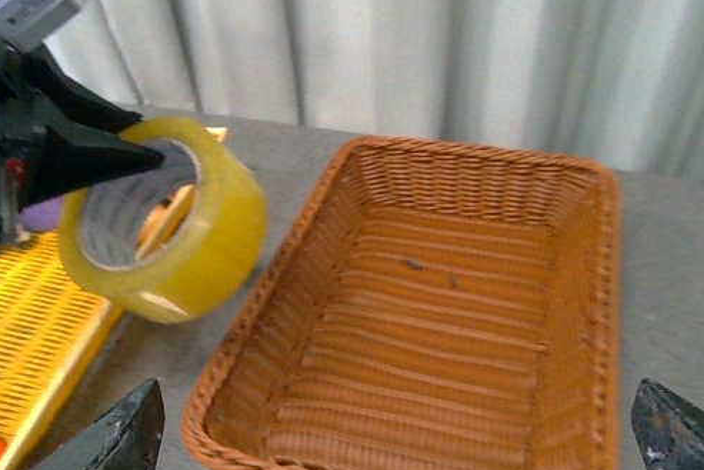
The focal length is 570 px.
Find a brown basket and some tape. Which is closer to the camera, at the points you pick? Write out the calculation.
Brown basket: pixel (410, 380), depth ≈ 40.8 cm
Tape: pixel (177, 282), depth ≈ 29.2 cm
Compare the depths: 29.2 < 40.8
Closer to the camera: tape
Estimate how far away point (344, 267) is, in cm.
49.9
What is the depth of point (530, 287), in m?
0.47
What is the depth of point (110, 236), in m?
0.35
